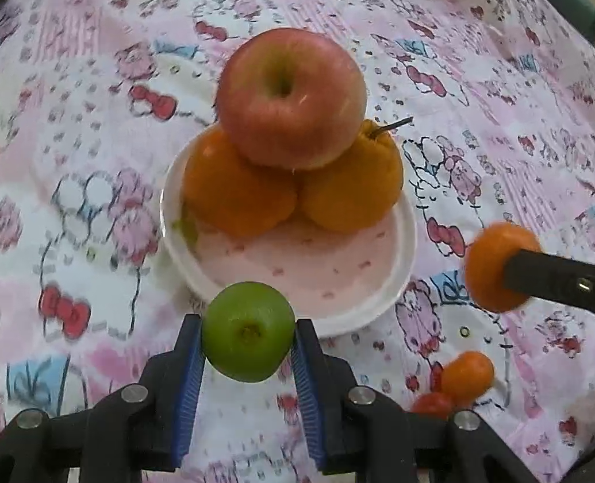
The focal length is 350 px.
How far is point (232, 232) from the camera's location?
24.1 centimetres

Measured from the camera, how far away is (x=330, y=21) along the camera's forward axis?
1.401 feet

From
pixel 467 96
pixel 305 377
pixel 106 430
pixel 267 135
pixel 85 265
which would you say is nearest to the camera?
pixel 106 430

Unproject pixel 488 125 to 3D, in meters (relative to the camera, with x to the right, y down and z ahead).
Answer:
(0.252, -0.146, 0.394)

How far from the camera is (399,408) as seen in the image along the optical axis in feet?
0.25

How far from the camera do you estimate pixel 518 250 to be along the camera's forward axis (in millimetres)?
140

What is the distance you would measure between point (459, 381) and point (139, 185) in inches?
11.26

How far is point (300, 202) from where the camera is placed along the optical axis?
0.25m

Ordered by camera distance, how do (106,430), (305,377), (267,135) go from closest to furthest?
(106,430), (305,377), (267,135)

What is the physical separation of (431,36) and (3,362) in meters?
0.66

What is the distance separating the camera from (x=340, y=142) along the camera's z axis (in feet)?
0.58

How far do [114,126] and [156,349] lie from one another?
20.0cm

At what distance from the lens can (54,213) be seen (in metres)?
0.22

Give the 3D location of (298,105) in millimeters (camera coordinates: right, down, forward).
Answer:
(2, -66, 164)

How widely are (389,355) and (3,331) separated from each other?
280 millimetres

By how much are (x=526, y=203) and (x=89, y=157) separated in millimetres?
454

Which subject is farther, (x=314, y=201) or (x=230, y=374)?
(x=314, y=201)

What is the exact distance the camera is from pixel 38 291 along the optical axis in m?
0.20

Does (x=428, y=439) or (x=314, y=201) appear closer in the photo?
(x=428, y=439)

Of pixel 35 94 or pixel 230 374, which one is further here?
pixel 35 94

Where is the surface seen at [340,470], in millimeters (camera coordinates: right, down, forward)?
(11, 51, 68)

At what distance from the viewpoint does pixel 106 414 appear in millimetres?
64

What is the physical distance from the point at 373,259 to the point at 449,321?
8.7 cm
